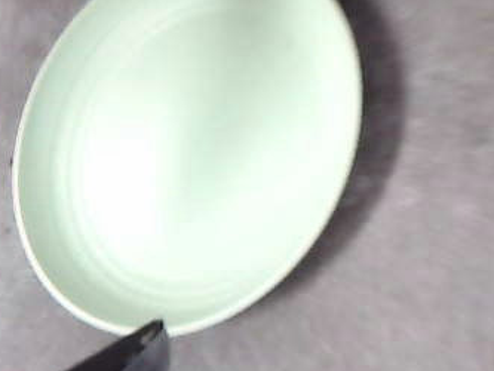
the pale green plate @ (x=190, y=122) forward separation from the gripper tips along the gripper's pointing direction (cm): 22
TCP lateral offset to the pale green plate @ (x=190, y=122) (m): left: 0.08
